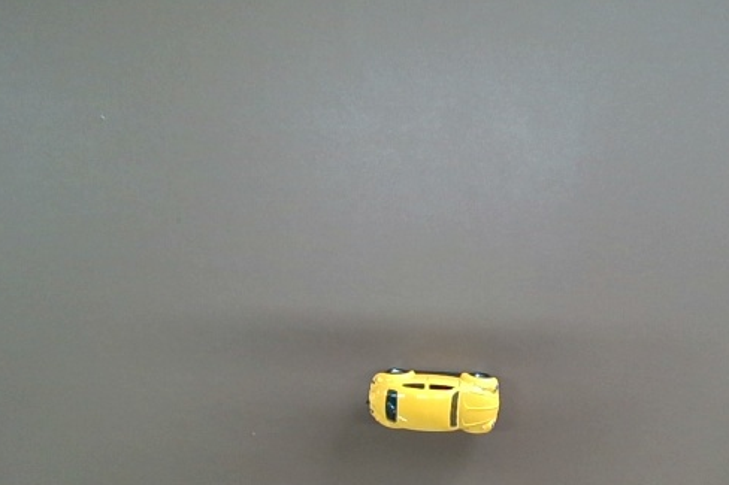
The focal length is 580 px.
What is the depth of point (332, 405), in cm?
48.7
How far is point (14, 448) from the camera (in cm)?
49.3
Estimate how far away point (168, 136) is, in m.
0.46
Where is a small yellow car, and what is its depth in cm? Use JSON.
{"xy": [433, 402], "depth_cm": 44.7}
